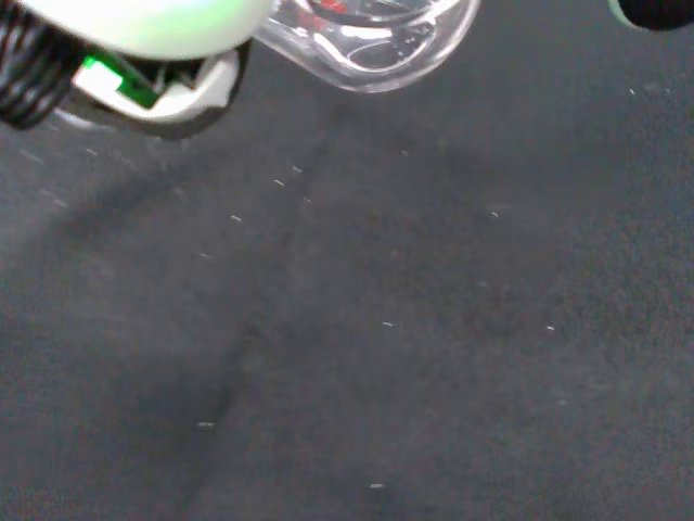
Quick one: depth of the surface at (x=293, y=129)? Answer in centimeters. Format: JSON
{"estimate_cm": 28.7}
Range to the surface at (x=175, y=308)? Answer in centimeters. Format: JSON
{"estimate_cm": 21.7}
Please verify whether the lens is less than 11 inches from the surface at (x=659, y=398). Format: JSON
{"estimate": true}
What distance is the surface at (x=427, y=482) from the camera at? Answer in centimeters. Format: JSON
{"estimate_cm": 17.7}
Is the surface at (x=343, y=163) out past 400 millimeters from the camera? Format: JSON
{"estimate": false}
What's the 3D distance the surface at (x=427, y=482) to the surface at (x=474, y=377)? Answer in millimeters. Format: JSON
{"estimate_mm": 38}
